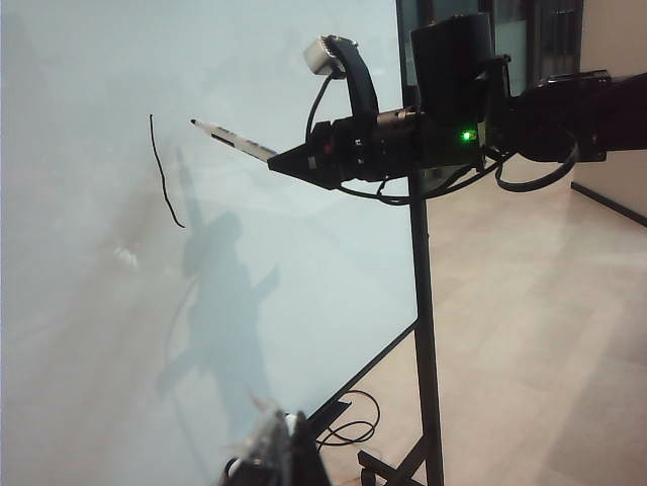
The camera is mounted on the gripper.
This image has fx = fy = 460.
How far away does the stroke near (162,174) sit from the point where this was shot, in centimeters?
The range from the camera to the stroke near (162,174) is 51.0 centimeters.
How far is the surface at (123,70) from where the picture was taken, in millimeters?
Seen from the camera, the surface at (123,70) lies at a depth of 461 millimeters.
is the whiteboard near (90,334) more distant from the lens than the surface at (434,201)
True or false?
False
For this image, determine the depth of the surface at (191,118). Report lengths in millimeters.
The camera sees the surface at (191,118) at a depth of 525 millimeters.
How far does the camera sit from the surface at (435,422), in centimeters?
In camera coordinates, the surface at (435,422) has a depth of 113.3 centimeters.
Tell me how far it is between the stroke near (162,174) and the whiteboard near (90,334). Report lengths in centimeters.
Going straight from the stroke near (162,174) to the whiteboard near (90,334) covers 18.5 centimeters.
